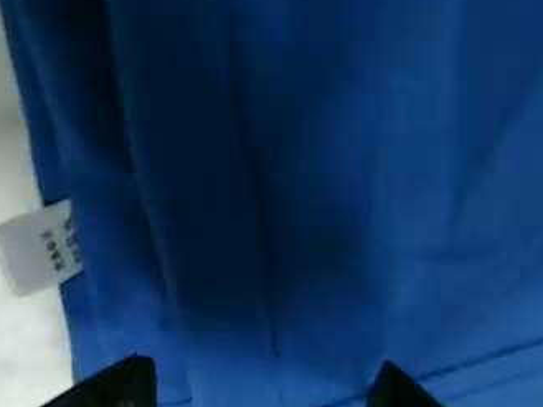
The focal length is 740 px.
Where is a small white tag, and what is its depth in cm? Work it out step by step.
Position in the image: (30, 249)
Endpoints: (25, 212), (51, 287)
Apparent span = √((51 − 25)² + (287 − 212)²) = 79 px
True span ≈ 1.5 cm
Distance from the camera = focal length × true span / apparent span = 740 × 1.5 / 79 = 14.1 cm
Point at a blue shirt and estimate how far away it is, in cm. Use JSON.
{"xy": [344, 129], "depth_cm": 13.6}
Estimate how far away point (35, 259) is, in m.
0.144
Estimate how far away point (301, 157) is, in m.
0.138
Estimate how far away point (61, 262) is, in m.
0.146
